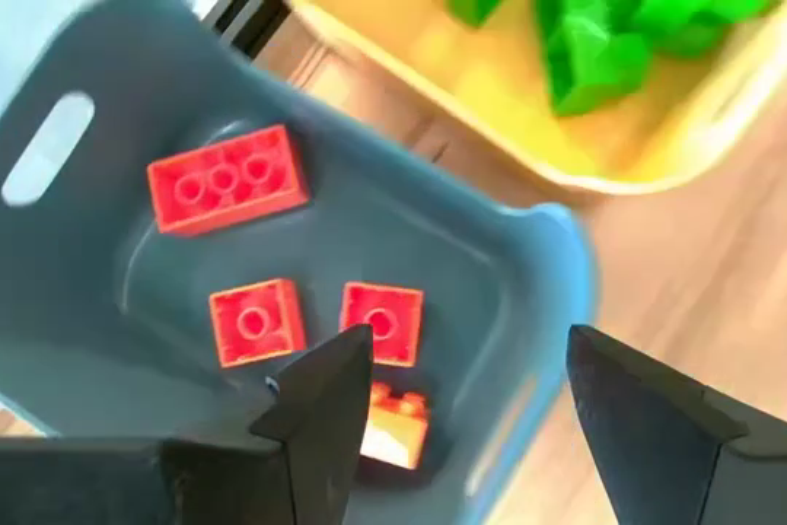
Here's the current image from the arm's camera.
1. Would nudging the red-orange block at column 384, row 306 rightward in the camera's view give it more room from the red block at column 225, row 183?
Yes.
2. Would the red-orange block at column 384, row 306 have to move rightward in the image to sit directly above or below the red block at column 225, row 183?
No.
